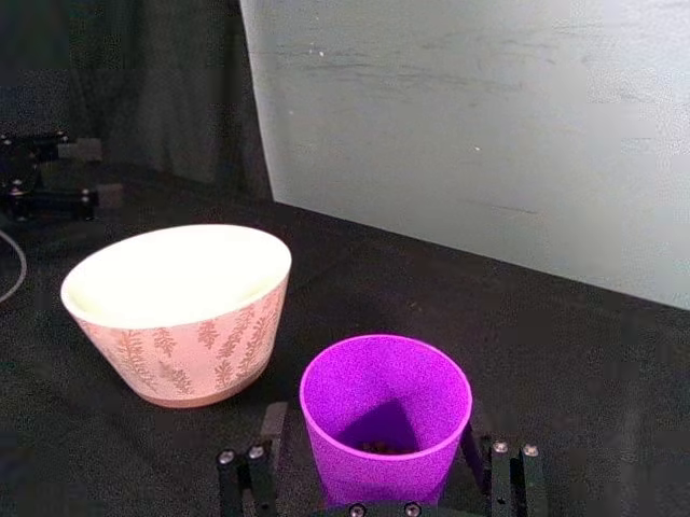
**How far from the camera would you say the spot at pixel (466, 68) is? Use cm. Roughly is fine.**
Roughly 67 cm

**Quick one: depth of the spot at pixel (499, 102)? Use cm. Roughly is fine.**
Roughly 66 cm

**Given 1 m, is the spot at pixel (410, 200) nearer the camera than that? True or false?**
True

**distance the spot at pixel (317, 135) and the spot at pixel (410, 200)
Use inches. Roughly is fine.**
Roughly 10 in

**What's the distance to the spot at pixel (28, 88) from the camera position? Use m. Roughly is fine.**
Roughly 0.73 m

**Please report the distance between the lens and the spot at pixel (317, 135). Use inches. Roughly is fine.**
Roughly 35 in

